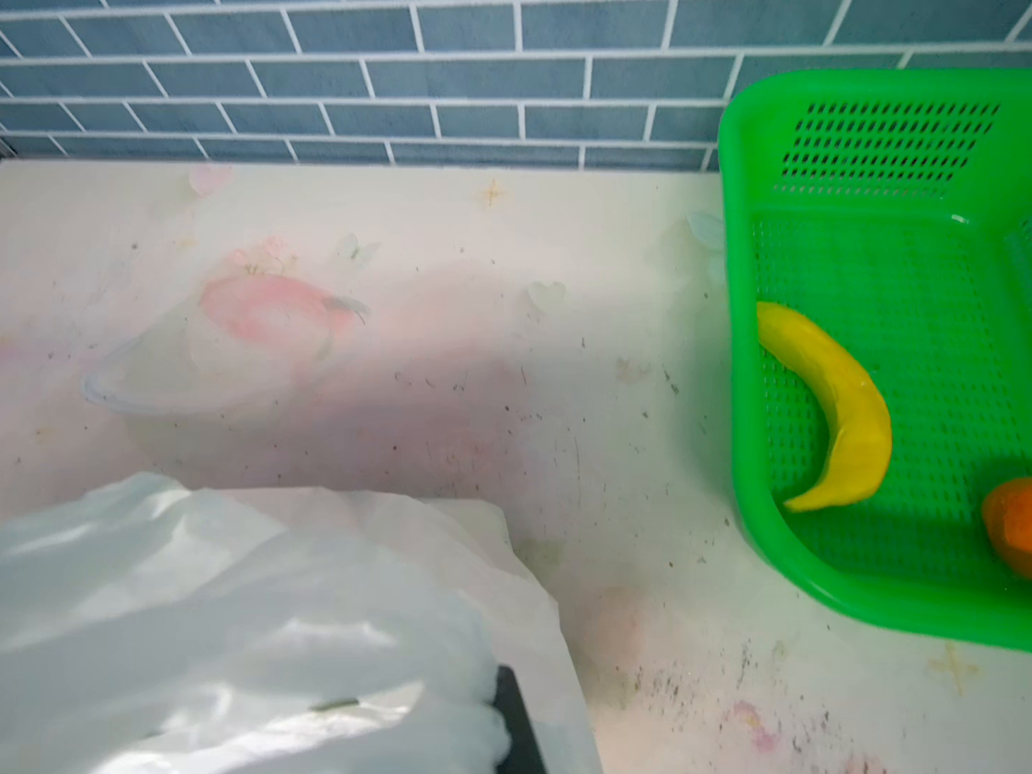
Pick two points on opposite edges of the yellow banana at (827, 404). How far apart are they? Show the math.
Physical size ≈ 12.0 cm
Edges: (816, 325), (843, 504)
Size in pixels = sqrt((843 - 816)^2 + (504 - 325)^2) = 181 px
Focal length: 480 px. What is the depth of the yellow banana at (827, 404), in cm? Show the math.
Distance = focal length * physical size / size in pixels = 480 * 12.0 / 181 = 31.8 cm
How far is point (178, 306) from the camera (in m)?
0.486
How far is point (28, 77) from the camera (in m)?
0.562
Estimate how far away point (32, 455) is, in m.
0.432
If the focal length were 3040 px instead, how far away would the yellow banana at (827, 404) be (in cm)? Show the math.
Distance = focal length * physical size / size in pixels = 3040 * 12.0 / 181 = 201.5 cm
